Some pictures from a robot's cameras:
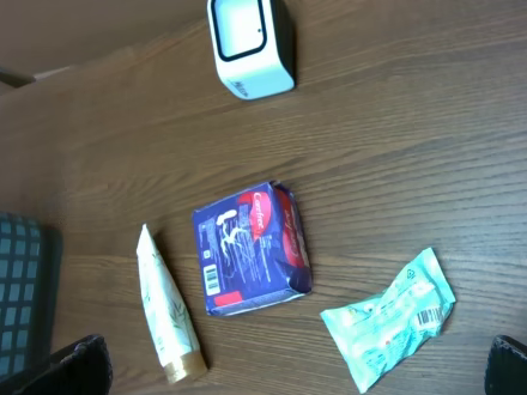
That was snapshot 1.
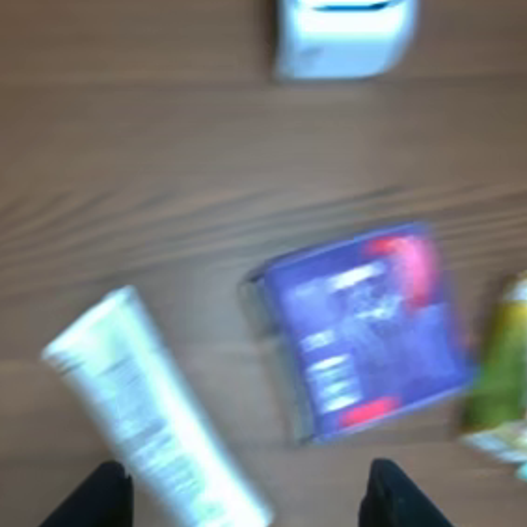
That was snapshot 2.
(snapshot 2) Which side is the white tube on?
left

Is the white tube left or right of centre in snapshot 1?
left

